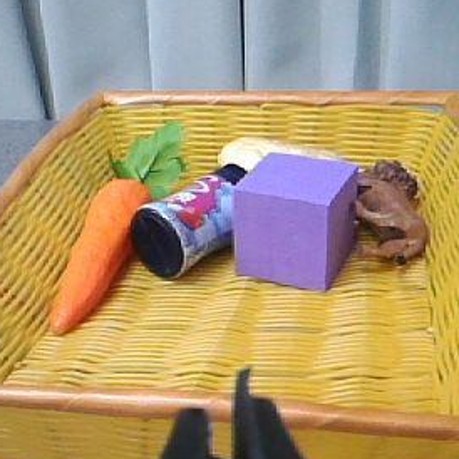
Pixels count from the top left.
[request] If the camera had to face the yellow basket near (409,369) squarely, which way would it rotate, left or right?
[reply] Right.
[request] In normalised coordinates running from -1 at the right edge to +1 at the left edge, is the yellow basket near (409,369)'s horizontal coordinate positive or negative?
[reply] Negative.
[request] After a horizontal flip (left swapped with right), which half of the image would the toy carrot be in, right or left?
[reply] Right.
